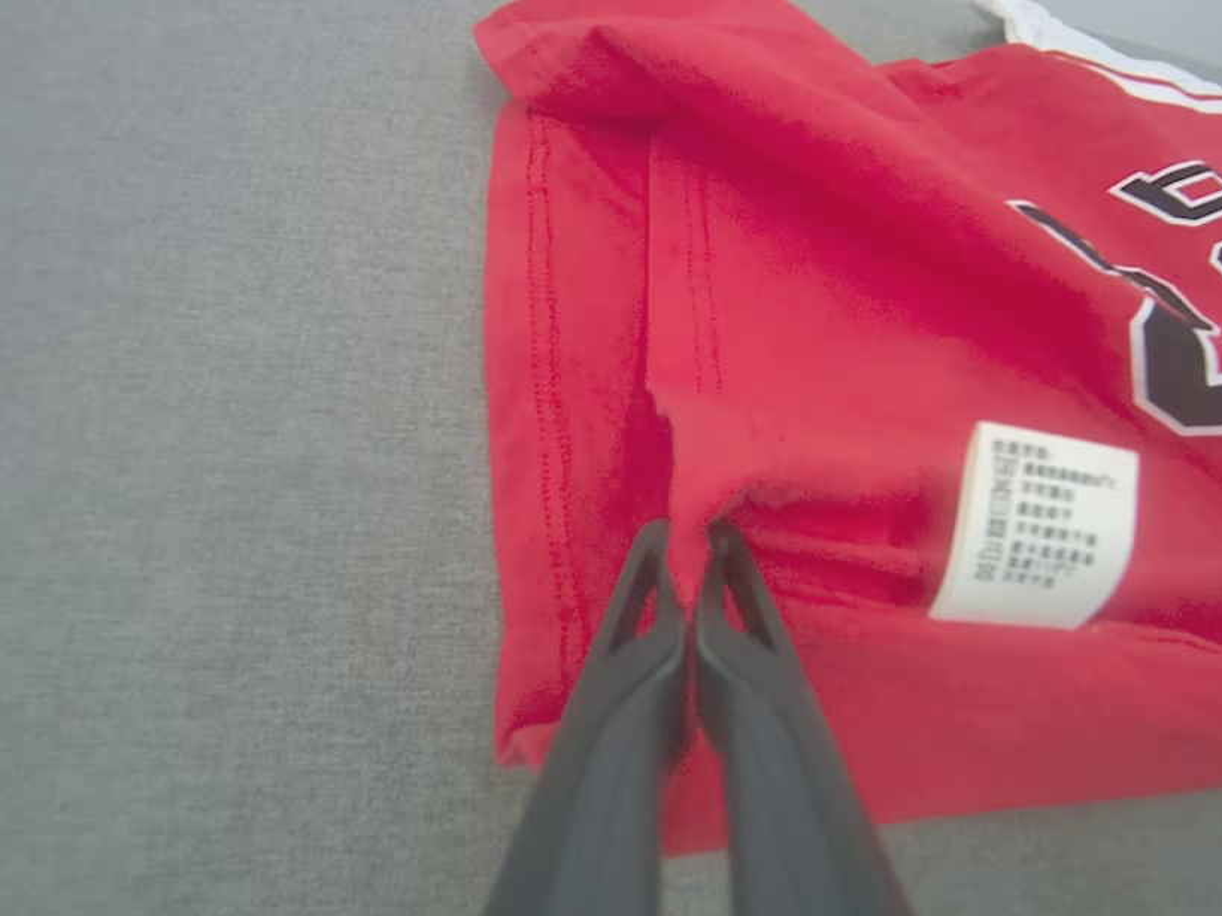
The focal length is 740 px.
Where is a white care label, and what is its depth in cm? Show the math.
Location: (1040, 525)
Endpoints: (1022, 625), (1061, 437)
Size in pixels = √((1061 − 1022)² + (625 − 437)²) = 192 px
Actual size ≈ 2.9 cm
Distance = focal length × actual size ÷ size in pixels = 740 × 2.9 ÷ 192 = 11.2 cm
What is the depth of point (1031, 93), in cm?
27.1
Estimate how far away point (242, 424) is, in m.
0.163
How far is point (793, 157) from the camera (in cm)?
20.9
